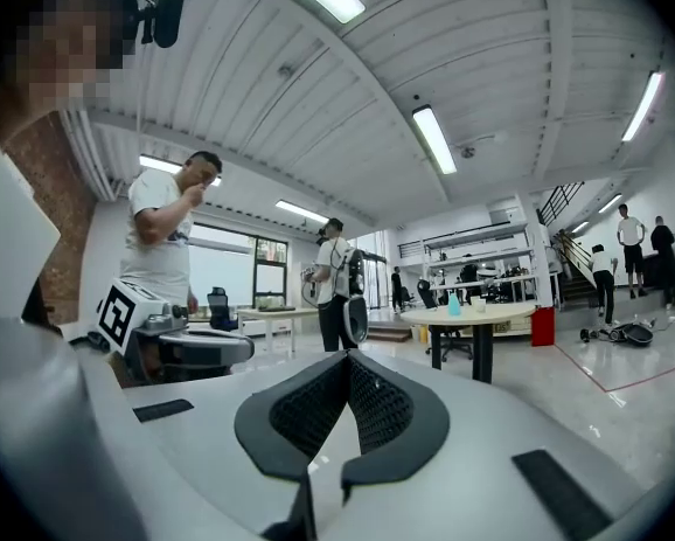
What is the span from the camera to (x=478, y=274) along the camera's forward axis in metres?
2.57

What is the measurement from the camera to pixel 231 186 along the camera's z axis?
9.462ft

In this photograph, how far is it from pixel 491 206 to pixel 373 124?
698.7 cm

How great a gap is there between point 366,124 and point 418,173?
137.3cm

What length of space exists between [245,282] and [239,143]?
129.08 inches

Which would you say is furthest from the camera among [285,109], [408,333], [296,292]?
[296,292]

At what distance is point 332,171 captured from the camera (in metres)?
2.67

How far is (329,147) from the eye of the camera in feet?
7.09

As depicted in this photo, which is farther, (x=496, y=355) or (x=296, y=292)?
(x=296, y=292)

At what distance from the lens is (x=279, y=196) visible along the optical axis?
339.8 centimetres

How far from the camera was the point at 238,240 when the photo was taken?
4.26 meters

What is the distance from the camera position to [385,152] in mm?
2209

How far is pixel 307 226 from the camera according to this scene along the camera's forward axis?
4.94 meters

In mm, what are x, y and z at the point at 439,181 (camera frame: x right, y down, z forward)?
(1727, -1509, 2531)

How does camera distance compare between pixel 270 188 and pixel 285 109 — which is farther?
pixel 270 188

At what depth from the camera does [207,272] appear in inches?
144.03

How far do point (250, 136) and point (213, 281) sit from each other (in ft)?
10.86

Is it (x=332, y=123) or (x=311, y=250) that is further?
(x=311, y=250)

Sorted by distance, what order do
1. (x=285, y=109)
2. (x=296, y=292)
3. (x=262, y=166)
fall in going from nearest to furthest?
(x=285, y=109) < (x=262, y=166) < (x=296, y=292)

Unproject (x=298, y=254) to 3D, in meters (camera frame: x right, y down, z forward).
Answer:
(-1.181, -0.491, 5.244)

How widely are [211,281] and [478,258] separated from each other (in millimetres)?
5530

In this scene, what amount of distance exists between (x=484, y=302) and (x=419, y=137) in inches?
86.51

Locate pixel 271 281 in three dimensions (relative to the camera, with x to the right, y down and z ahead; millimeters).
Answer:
(-1847, 298, 4789)
